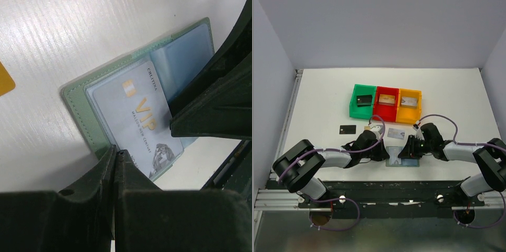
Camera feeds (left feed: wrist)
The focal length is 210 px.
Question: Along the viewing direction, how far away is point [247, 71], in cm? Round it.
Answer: 12 cm

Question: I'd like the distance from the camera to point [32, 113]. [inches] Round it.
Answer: 5 in

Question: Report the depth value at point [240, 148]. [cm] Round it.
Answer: 29 cm

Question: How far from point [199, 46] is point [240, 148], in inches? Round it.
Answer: 7 in

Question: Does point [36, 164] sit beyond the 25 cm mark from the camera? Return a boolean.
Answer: false

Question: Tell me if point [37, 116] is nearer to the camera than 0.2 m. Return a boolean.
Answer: true

